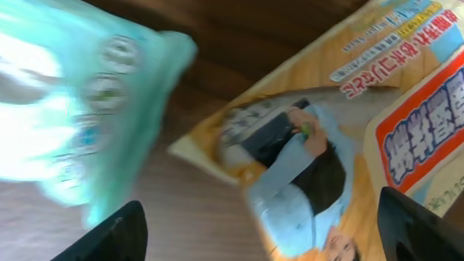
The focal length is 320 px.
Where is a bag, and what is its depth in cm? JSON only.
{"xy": [391, 108], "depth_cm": 12.9}
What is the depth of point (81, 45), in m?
0.11
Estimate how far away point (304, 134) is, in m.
0.11
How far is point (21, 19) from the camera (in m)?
0.10
